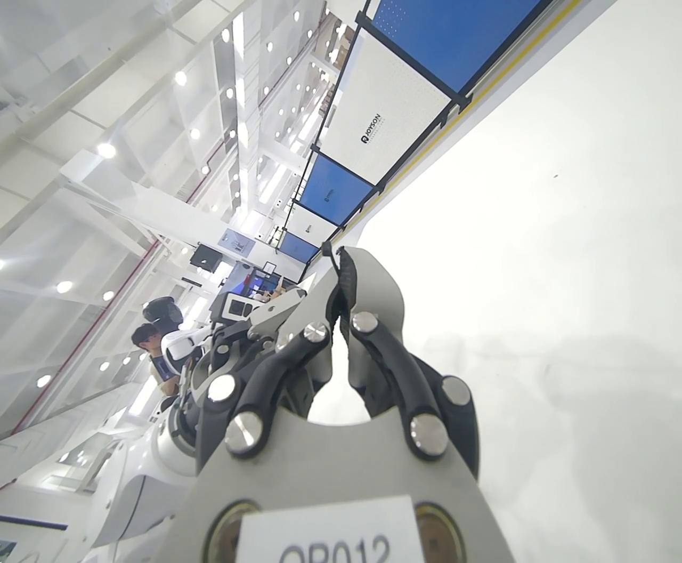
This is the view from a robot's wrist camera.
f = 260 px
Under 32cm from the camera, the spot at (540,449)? yes
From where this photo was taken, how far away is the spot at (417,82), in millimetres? It's 2091mm away.
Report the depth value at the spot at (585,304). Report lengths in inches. Its depth is about 6.4in.
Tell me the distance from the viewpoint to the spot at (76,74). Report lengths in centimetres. I'd say 361.2cm.
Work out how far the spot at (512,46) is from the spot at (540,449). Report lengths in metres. The distance is about 2.576m.
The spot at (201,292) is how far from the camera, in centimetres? 604.1cm or so.
